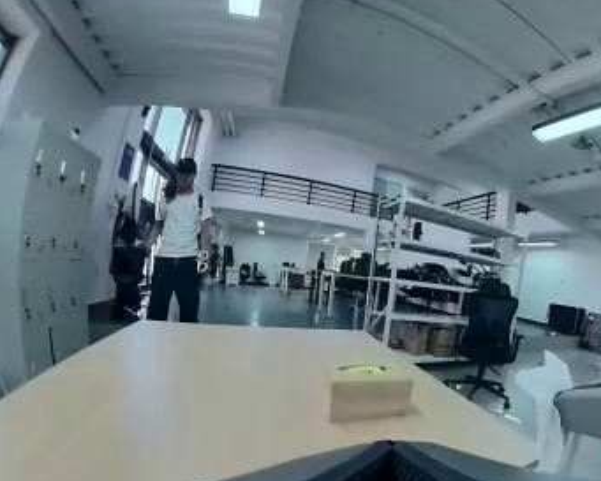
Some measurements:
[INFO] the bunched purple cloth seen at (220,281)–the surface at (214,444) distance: no bunched purple cloth visible
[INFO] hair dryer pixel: no hair dryer visible
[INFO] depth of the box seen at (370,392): 40 centimeters
